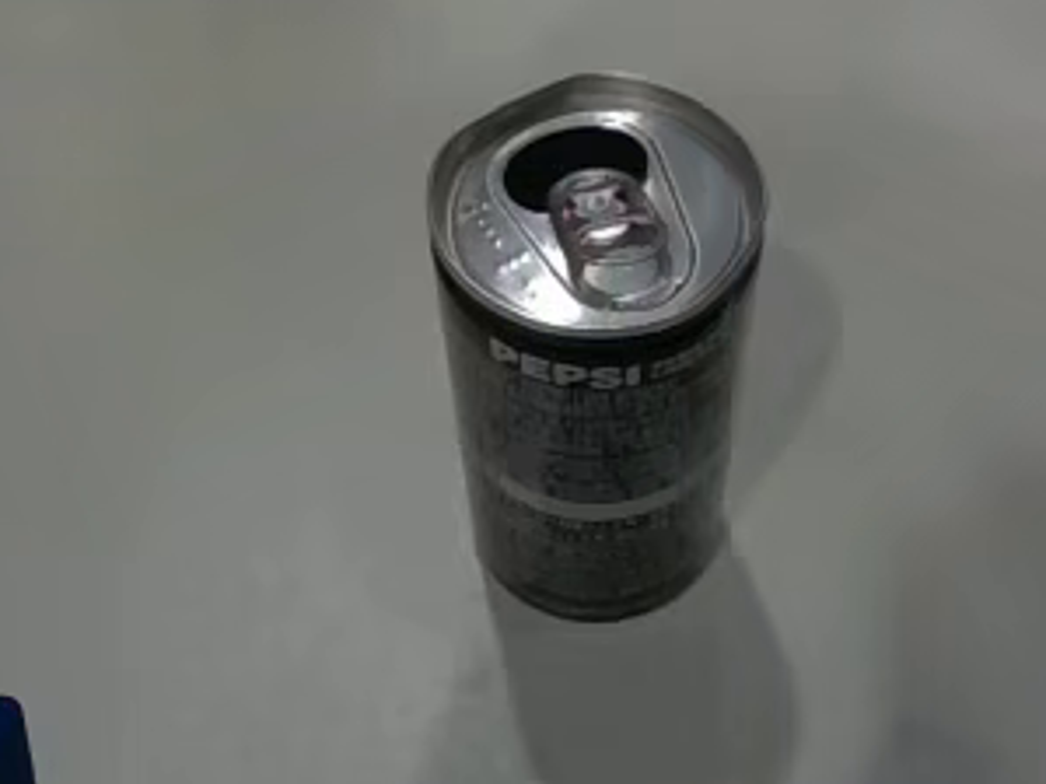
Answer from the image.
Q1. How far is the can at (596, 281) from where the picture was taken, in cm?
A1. 20.6cm

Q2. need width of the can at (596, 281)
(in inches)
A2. 1.8in

